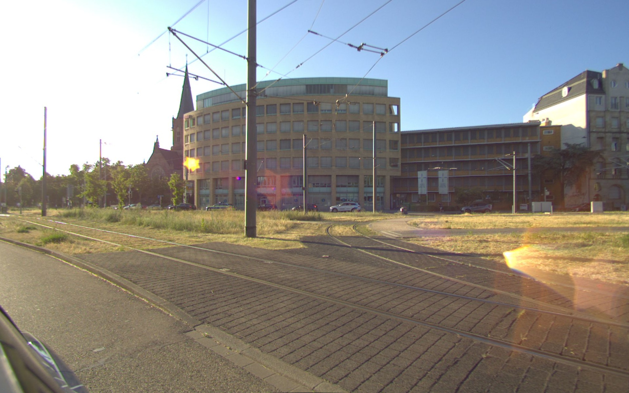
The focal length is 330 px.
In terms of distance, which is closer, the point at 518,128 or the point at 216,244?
the point at 216,244

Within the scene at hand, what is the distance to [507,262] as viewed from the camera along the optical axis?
7.43 meters

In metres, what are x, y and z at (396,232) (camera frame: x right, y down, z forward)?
(4.25, 1.75, 16.08)

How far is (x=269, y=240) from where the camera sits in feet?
41.1

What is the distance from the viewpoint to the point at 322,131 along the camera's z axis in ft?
211

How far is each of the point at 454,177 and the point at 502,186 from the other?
9.17 metres

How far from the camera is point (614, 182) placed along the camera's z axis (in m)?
56.7

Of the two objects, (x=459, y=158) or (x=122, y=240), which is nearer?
(x=122, y=240)

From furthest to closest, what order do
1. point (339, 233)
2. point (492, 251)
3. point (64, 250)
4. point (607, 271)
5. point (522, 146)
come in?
1. point (522, 146)
2. point (339, 233)
3. point (64, 250)
4. point (492, 251)
5. point (607, 271)

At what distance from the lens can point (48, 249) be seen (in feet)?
32.8

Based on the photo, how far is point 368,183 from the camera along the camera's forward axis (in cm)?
7060

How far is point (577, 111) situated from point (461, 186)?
22727 mm

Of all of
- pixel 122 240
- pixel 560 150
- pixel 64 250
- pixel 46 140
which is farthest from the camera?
pixel 560 150

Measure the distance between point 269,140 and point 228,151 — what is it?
9.61 m

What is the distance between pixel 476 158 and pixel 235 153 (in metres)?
49.3

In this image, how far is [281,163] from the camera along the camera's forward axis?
6498 cm

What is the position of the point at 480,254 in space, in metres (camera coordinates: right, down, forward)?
(4.42, 1.48, 8.43)

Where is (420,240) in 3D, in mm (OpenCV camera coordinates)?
(4195, 1670, 12382)

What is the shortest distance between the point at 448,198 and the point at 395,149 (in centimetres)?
1831

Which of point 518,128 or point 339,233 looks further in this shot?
point 518,128

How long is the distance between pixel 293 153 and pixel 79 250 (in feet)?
182

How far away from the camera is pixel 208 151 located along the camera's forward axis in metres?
72.0

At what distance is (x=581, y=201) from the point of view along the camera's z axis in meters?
57.9
